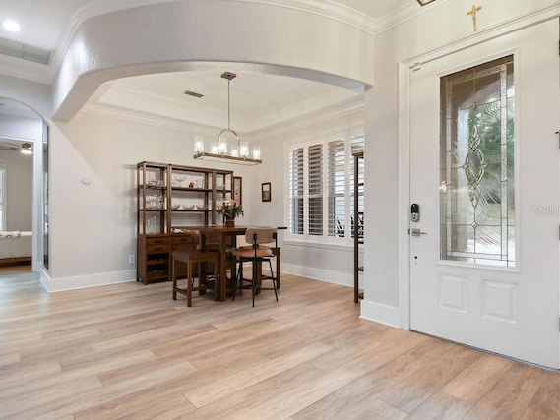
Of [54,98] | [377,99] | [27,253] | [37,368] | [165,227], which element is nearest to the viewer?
[37,368]

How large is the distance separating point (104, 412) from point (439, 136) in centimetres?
306

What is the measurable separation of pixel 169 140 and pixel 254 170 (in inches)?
69.8

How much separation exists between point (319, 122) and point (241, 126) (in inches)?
68.9

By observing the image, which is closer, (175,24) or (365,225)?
(175,24)

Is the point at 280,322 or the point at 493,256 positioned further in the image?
the point at 280,322

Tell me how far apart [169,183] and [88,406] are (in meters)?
3.80

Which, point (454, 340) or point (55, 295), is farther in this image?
point (55, 295)

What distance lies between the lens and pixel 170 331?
9.75 feet

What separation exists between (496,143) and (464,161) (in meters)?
0.26

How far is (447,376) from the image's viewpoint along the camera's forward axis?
7.19ft

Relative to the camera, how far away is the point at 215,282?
13.3ft

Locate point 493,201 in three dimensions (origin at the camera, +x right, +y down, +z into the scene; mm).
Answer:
(1638, -68, 2543)

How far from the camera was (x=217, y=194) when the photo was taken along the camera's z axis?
6.15 m

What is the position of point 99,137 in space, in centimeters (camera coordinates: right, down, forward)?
(-277, -112, 500)

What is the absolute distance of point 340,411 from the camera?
1.80 metres

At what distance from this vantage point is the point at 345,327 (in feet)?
10.2

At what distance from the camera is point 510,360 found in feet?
7.91

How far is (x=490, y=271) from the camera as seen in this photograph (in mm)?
2525

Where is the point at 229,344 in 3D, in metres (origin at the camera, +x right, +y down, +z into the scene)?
(-0.42, 1.11, 2.70)

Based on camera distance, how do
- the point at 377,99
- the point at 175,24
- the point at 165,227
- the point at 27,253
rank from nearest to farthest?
the point at 175,24 < the point at 377,99 < the point at 165,227 < the point at 27,253

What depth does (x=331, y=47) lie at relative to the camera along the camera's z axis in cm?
295

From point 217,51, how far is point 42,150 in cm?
501
